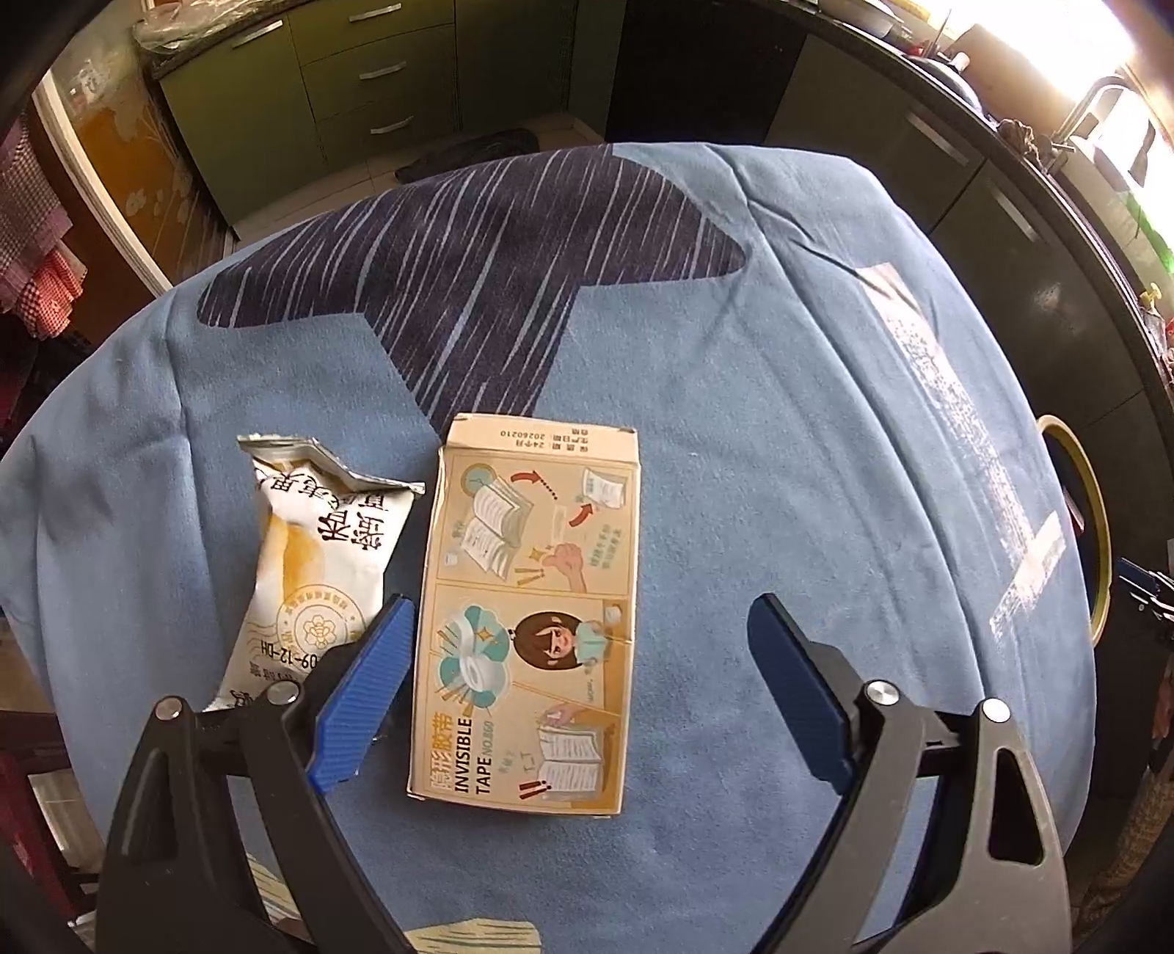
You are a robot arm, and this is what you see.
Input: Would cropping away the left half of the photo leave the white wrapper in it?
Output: no
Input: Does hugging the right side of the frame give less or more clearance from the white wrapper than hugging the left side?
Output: more
